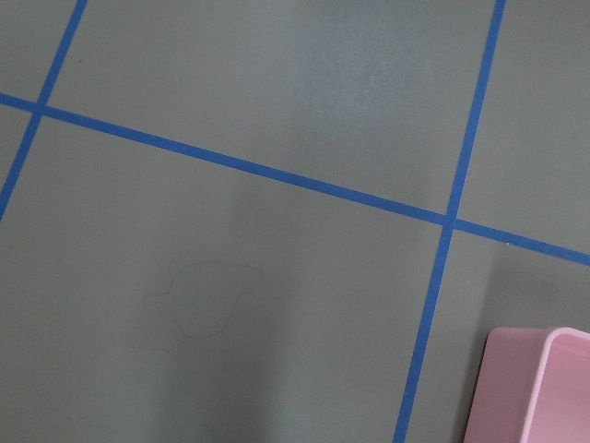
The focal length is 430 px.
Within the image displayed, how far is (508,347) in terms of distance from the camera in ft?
1.086

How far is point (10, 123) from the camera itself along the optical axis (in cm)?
40.1

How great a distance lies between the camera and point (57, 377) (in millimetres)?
372

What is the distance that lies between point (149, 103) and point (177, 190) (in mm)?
89

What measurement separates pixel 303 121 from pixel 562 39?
0.270 meters

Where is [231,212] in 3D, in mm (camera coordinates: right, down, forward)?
(-59, -7, 392)

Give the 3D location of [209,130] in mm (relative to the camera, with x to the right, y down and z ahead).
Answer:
(-82, -84, 402)

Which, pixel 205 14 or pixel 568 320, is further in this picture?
pixel 205 14

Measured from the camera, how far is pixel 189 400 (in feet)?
1.217

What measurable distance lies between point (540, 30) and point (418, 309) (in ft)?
0.984

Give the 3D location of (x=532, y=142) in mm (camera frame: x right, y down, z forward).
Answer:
(224, -74, 404)

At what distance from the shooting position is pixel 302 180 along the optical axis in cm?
39.7

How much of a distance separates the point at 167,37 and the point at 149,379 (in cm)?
32.0

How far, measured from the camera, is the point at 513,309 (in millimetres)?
383

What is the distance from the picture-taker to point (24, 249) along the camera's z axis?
38.6cm

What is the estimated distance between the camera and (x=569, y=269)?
0.388 m

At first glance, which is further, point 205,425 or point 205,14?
point 205,14

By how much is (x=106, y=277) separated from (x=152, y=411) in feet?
0.407

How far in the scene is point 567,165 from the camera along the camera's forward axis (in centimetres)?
40.1

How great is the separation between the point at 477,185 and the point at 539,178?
0.197 feet

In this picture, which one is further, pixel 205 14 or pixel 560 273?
pixel 205 14
